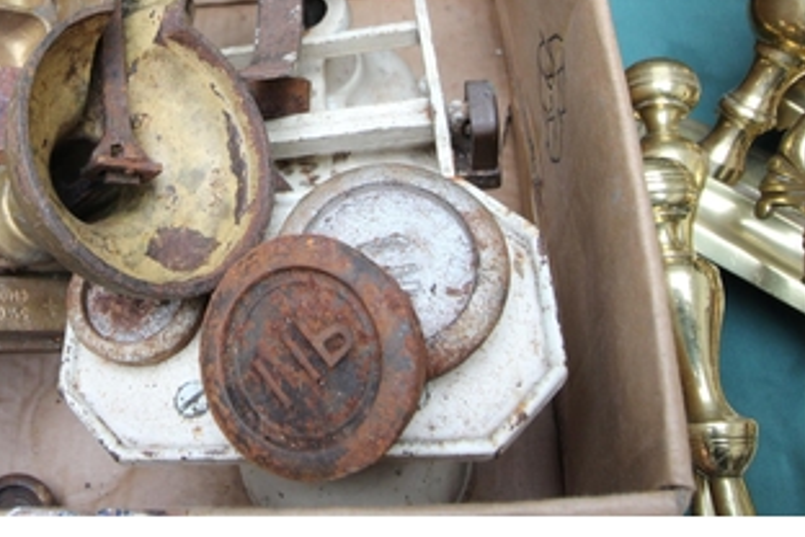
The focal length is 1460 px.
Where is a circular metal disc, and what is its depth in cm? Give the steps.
Location: (310, 357)
Edge pixels: (287, 236), (336, 476)
Size in pixels = √((336 − 287)² + (476 − 236)²) = 245 px
True size ≈ 9.0 cm
Distance = focal length × true size ÷ size in pixels = 1460 × 9.0 ÷ 245 = 53.6 cm
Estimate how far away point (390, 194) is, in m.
0.60
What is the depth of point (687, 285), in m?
0.66
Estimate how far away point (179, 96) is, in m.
0.65
